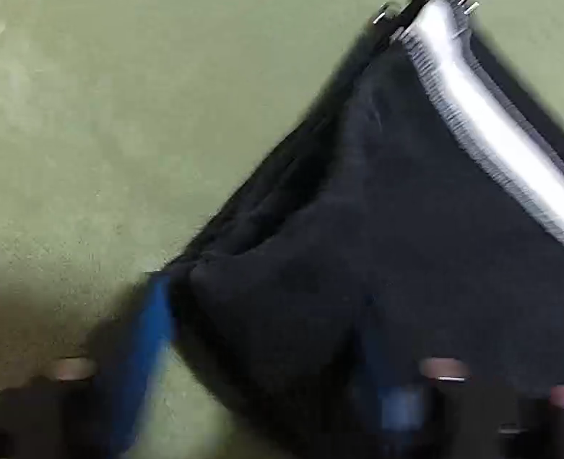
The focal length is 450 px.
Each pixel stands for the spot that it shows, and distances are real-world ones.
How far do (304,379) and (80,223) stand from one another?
0.082 m

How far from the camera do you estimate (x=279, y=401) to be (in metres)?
0.124

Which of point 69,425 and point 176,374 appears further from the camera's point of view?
point 176,374

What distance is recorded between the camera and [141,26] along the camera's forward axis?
0.544 ft

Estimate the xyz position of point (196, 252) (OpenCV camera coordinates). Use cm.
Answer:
(-2.6, 0.7, 13.6)

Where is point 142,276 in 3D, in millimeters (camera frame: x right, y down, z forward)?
(-42, 15, 131)

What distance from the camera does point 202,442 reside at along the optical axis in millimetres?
119

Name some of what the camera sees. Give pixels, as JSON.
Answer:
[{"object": "pants", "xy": [406, 249]}]

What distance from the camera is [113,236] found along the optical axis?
131 mm

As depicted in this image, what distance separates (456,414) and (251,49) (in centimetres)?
16.7

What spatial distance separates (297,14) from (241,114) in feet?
0.258

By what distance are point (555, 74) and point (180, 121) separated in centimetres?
32.5

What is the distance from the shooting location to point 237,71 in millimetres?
177

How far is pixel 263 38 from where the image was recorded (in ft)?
0.626

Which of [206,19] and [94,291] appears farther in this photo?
[206,19]

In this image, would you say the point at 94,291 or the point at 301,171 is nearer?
the point at 94,291

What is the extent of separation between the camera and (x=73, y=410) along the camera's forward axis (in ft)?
0.230

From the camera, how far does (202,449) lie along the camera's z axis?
0.387ft
